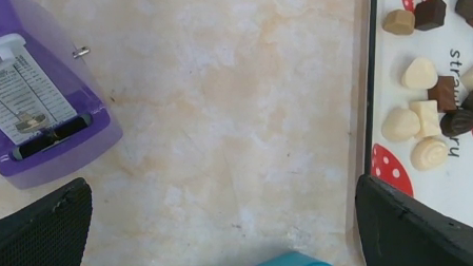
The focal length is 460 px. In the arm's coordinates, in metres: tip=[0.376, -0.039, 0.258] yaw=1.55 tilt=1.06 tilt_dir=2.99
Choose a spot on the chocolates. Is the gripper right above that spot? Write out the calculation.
Chocolates: at (449, 86)
Where the gripper would land: (156, 200)
Error right in the image ≈ 0.273 m
Error up in the image ≈ 0.110 m
Image right, in the arm's axes = (cos(yaw), sin(yaw)) = (cos(1.55), sin(1.55)) = (0.021, 1.000)
Image up, in the arm's axes = (-sin(yaw), cos(yaw)) = (-1.000, 0.021)
Move = error right * image right + error up * image up = 0.273 * (0.021, 1.000) + 0.110 * (-1.000, 0.021) = (-0.104, 0.275) m
Target = tip + move = (0.376, -0.039) + (-0.104, 0.275) = (0.272, 0.236) m
Distance to move = sqrt((-0.104)^2 + 0.275^2) = 0.294 m
Lined up (within 0.02 m)? 0.294 >= 0.02, so no
